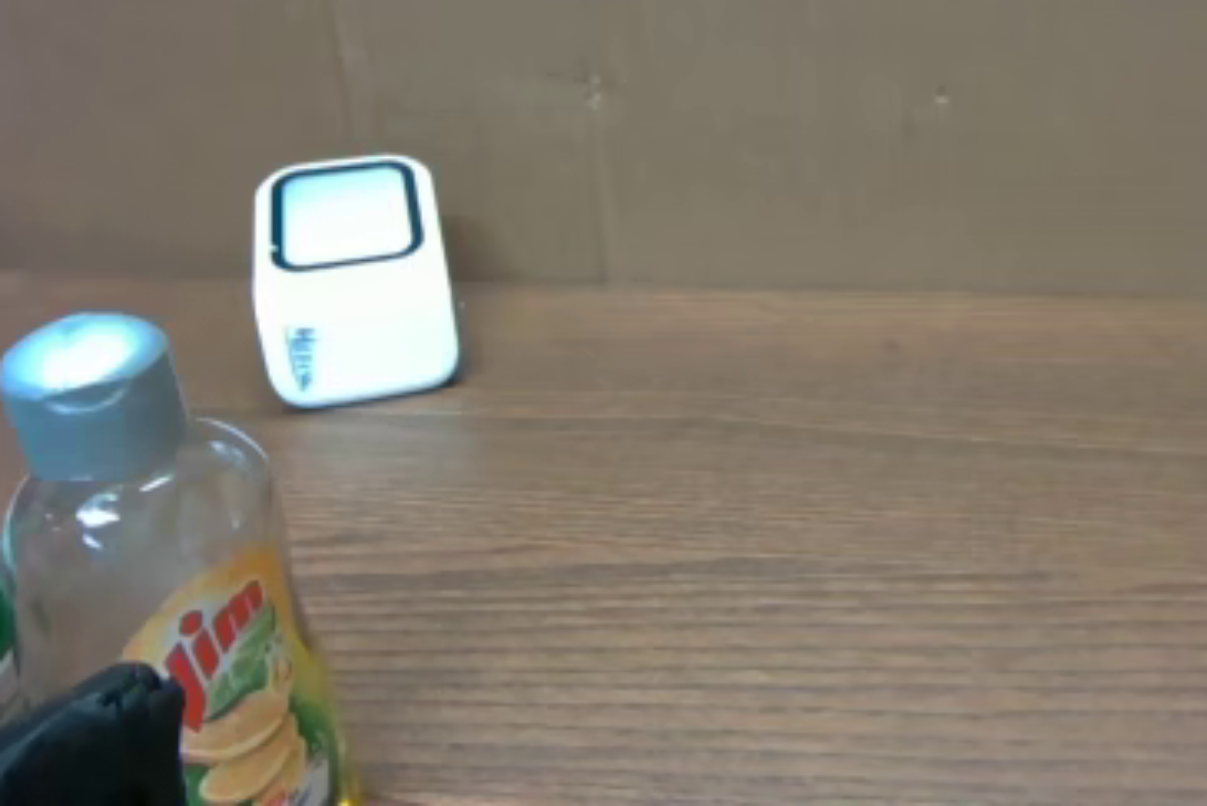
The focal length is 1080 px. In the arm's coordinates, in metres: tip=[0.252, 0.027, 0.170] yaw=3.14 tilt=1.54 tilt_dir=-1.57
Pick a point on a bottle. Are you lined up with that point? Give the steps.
Bottle: at (144, 552)
Going straight down, the gripper lands: below the picture
Gap right in the picture: about -0.130 m
Gap up in the picture: about 0.112 m
Picture right, in the arm's axes = (cos(yaw), sin(yaw)) = (cos(3.14), sin(3.14)) = (-1.000, 0.002)
Picture up, in the arm's axes = (-sin(yaw), cos(yaw)) = (-0.002, -1.000)
Move = gap right * picture right + gap up * picture up = -0.130 * (-1.000, 0.002) + 0.112 * (-0.002, -1.000) = (0.130, -0.112) m
Goal = tip + move = (0.252, 0.027) + (0.130, -0.112) = (0.382, -0.085) m
Length of the move = sqrt(0.130^2 + (-0.112)^2) = 0.172 m
Lined up (within 0.02 m)? 0.172 >= 0.02, so no
